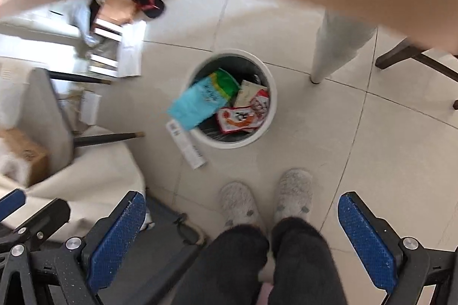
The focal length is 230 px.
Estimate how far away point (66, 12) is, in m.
0.785
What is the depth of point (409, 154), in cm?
69.1
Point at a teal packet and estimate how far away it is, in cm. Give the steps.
Pixel: (212, 93)
Endpoints: (193, 84), (214, 113)
Size in the image = √((214 - 193)² + (113 - 84)²) = 36 px
Actual size ≈ 9.6 cm
Distance = focal length × actual size / size in the image = 230 × 9.6 / 36 = 61.3 cm
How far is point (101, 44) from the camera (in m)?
1.010
